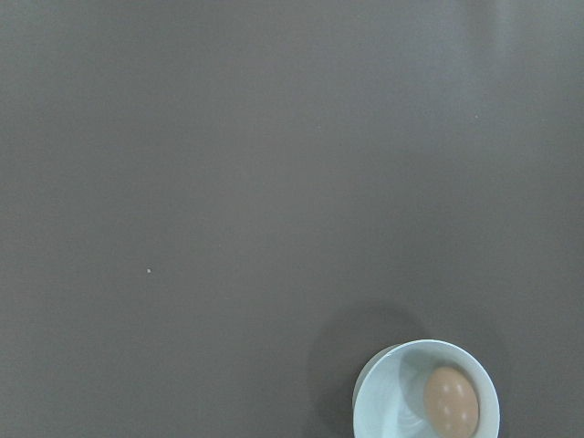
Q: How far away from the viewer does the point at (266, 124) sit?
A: It's roughly 382 mm from the lens.
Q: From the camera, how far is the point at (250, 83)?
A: Depth: 384 mm.
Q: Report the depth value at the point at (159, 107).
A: Approximately 371 mm.
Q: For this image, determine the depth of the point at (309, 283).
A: I'd say 374 mm.
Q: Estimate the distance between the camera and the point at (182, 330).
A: The camera is 355 mm from the point at (182, 330).
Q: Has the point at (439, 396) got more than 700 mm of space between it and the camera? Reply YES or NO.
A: NO
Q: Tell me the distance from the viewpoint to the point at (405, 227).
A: I'd estimate 391 mm.
